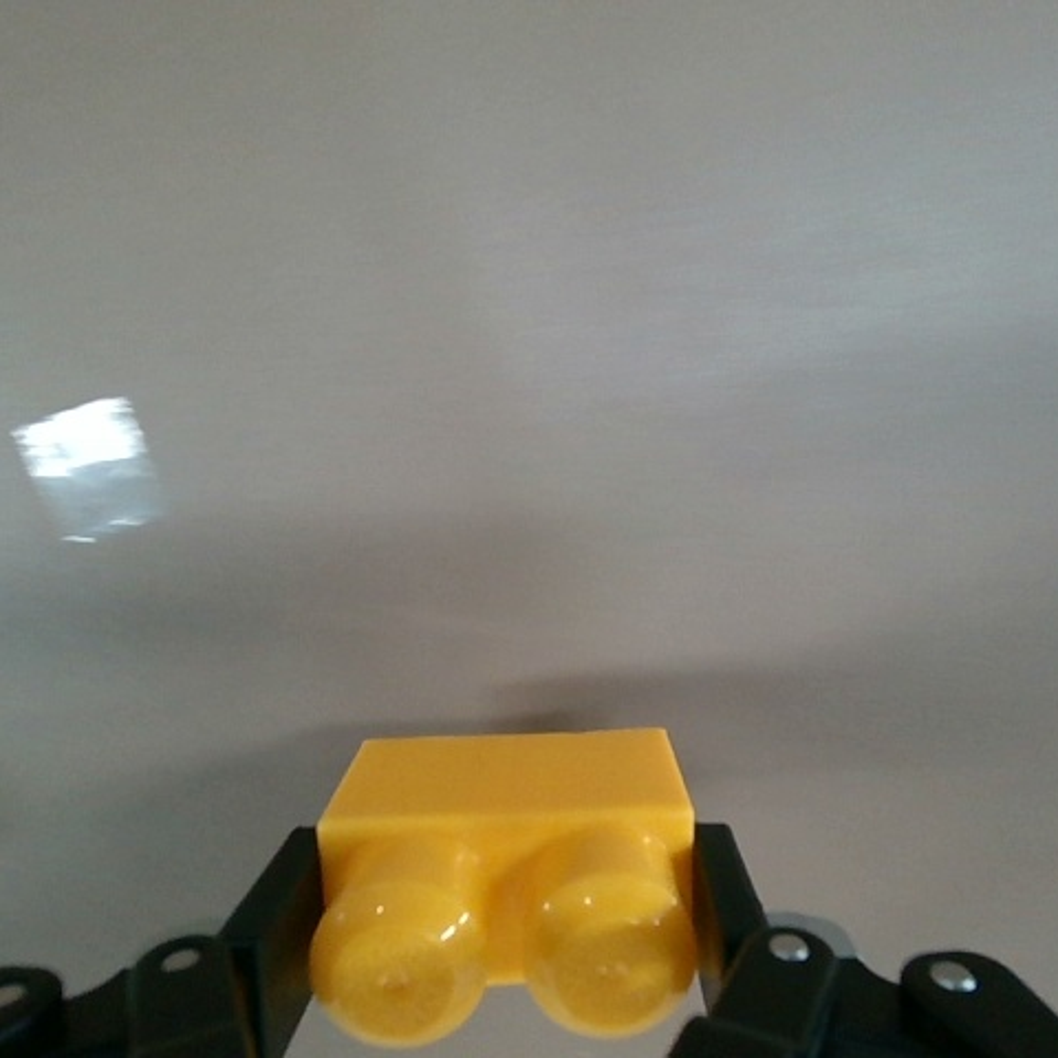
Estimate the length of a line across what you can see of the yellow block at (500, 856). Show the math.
True span ≈ 4.5 cm
Endpoints: (496, 737), (505, 981)
Apparent span = √((505 − 496)² + (981 − 737)²) = 244 px
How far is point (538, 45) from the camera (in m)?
0.197
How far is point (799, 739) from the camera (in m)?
0.219
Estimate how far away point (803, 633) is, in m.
0.216
